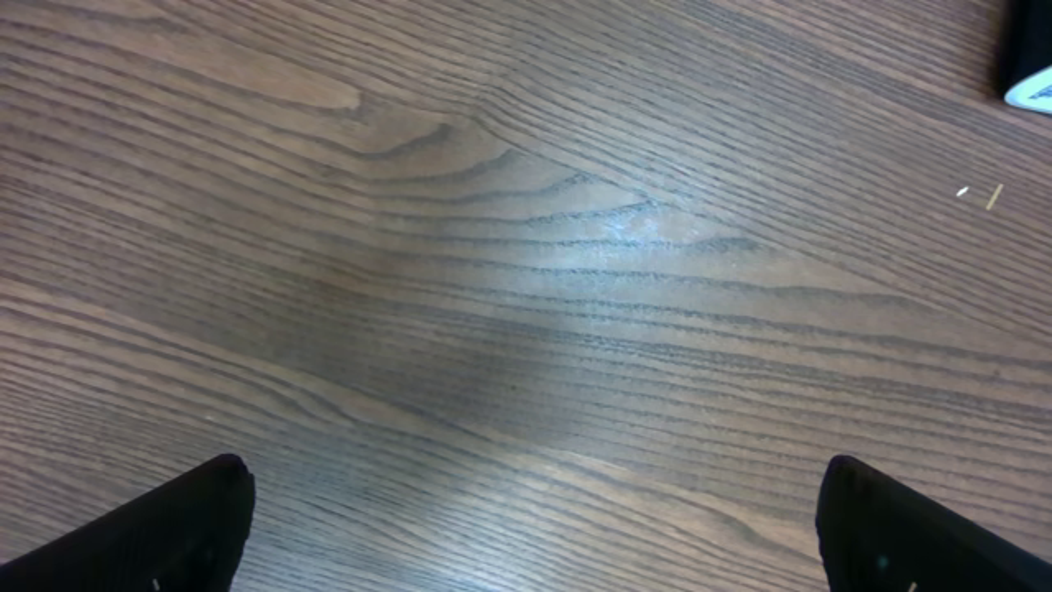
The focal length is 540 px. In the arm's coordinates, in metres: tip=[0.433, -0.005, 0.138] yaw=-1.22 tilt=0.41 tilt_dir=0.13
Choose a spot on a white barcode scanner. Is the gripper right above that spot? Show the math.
White barcode scanner: at (1024, 74)
Going straight down, the gripper lands at: (495, 354)
Offset right in the picture ≈ 0.230 m
Offset up in the picture ≈ 0.126 m
Picture right, in the arm's axes = (cos(yaw), sin(yaw)) = (cos(-1.22), sin(-1.22)) = (0.344, -0.939)
Picture up, in the arm's axes = (-sin(yaw), cos(yaw)) = (0.939, 0.344)
Move = offset right · picture right + offset up · picture up = 0.230 · (0.344, -0.939) + 0.126 · (0.939, 0.344) = (0.197, -0.173) m
Target = tip + move = (0.433, -0.005) + (0.197, -0.173) = (0.630, -0.178) m
Distance to move = √(0.197² + (-0.173)²) = 0.262 m
Lined up (within 0.02 m)? 0.262 ≥ 0.02, so no
